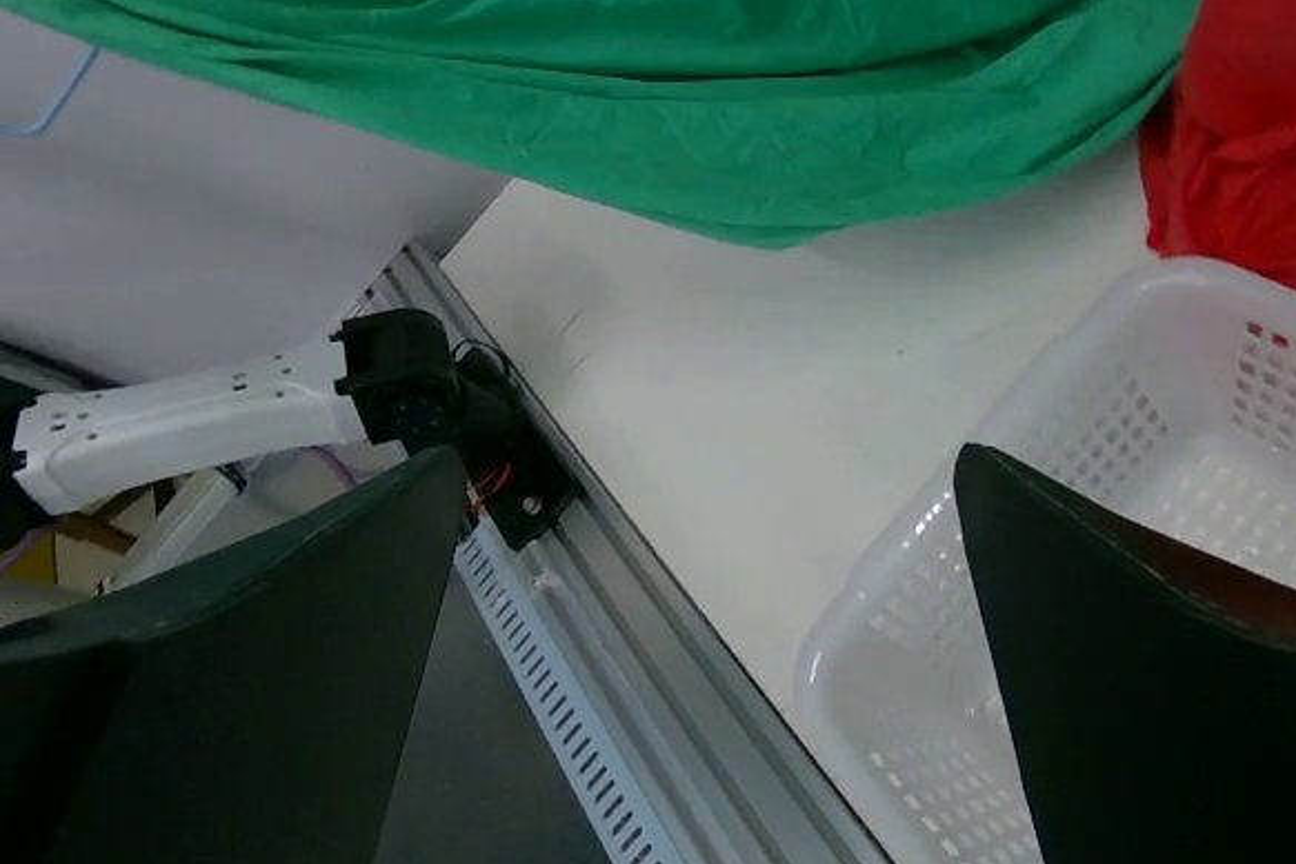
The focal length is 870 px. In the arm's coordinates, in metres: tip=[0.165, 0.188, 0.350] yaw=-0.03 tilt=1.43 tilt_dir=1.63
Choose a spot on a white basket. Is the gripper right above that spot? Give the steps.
White basket: pixel (1217, 407)
Going straight down, the gripper lands at: (1079, 713)
Error right in the picture ≈ 0.091 m
Error up in the picture ≈ 0.125 m
Picture right, in the arm's axes = (cos(yaw), sin(yaw)) = (cos(-0.03), sin(-0.03)) = (1.000, -0.030)
Picture up, in the arm's axes = (-sin(yaw), cos(yaw)) = (0.030, 1.000)
Move = error right × picture right + error up × picture up = 0.091 × (1.000, -0.030) + 0.125 × (0.030, 1.000) = (0.095, 0.122) m
New position = tip + move = (0.165, 0.188) + (0.095, 0.122) = (0.260, 0.310) m
Distance to move = √(0.095² + 0.122²) = 0.155 m
Lined up (within 0.02 m)? 0.155 ≥ 0.02, so no
